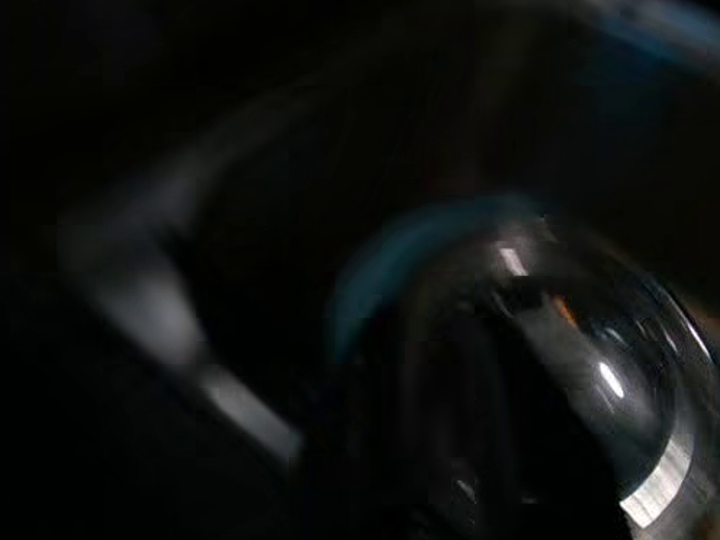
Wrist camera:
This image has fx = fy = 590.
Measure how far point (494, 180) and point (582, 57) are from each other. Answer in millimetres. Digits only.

106

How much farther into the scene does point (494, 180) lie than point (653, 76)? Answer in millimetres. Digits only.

77

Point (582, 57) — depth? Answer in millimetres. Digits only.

366

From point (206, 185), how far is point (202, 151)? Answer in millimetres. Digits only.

13

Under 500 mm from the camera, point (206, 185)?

yep

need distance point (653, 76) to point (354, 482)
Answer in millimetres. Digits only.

372

